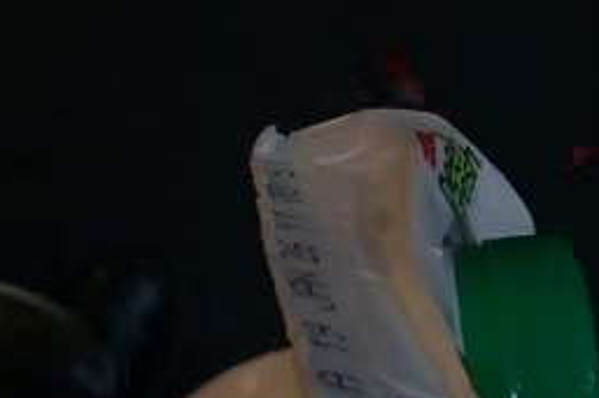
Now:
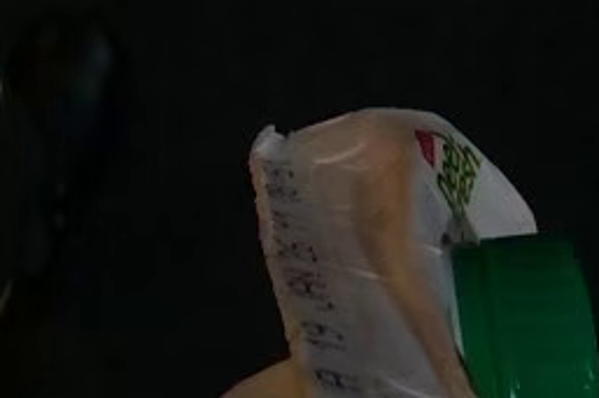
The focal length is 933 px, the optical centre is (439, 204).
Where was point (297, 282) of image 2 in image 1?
on the gripper
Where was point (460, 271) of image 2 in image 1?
on the gripper
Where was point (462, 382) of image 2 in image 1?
on the gripper
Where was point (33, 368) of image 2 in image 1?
out of view
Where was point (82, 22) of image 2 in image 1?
hidden
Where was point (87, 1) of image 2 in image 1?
hidden
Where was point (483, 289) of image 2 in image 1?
on the gripper
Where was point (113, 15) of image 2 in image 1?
hidden
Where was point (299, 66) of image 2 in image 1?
out of view
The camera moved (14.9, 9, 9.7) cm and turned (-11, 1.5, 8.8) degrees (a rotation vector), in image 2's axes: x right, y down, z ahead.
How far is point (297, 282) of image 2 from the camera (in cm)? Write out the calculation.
Same point in image 1: it moves with the camera, so can't triangulate
Estimated depth ≈ 8.4 cm
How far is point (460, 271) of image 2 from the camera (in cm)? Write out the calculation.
Same point in image 1: it moves with the camera, so can't triangulate
Estimated depth ≈ 8.9 cm
